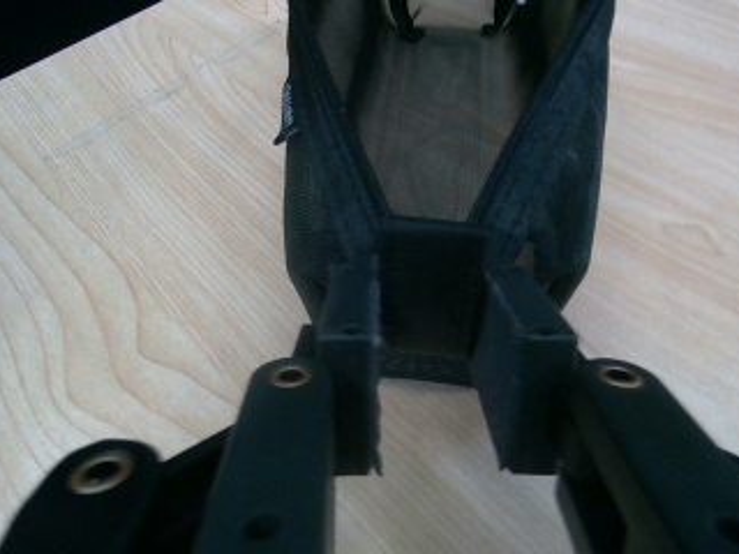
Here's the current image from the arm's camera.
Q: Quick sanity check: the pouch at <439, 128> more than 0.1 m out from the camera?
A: yes
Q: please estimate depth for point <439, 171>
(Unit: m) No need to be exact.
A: 0.20 m
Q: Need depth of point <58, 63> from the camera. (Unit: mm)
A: 273 mm
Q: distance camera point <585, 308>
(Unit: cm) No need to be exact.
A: 16 cm
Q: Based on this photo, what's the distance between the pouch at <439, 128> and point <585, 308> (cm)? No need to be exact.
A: 10 cm
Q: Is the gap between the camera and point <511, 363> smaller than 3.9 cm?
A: no
